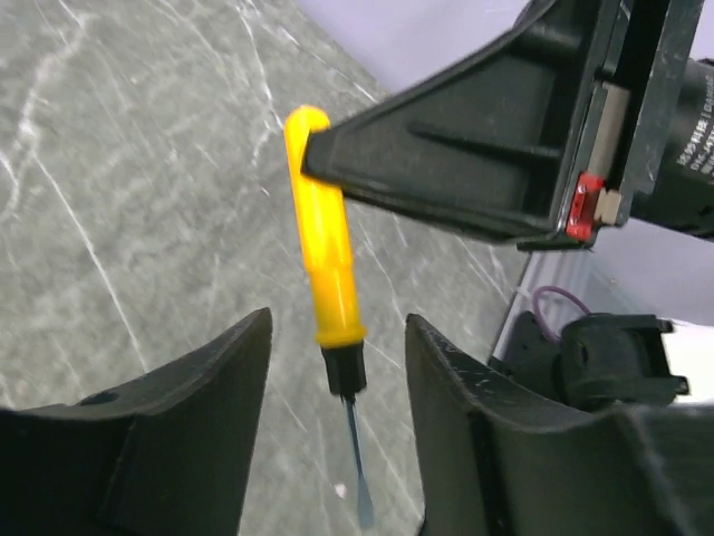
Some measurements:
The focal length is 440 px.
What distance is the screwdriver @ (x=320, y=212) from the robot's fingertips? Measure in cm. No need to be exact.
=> 4
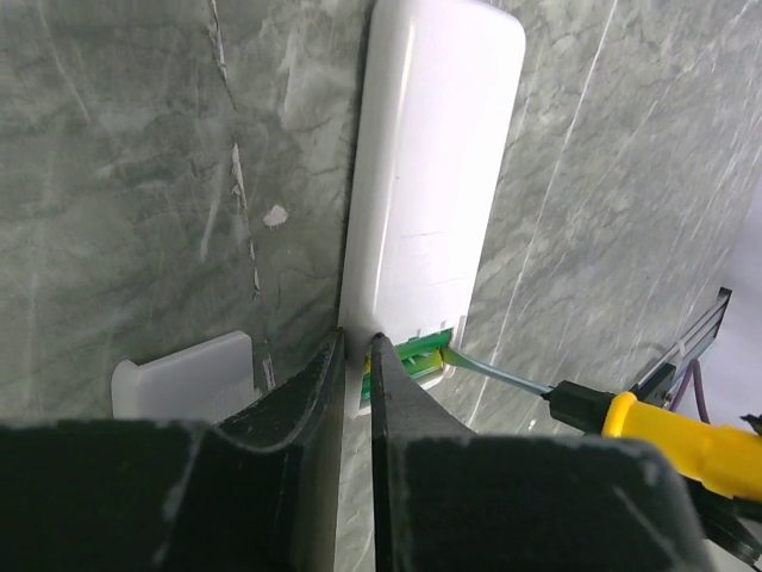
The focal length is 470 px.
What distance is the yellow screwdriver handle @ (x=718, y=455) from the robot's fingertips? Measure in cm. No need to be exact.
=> 10
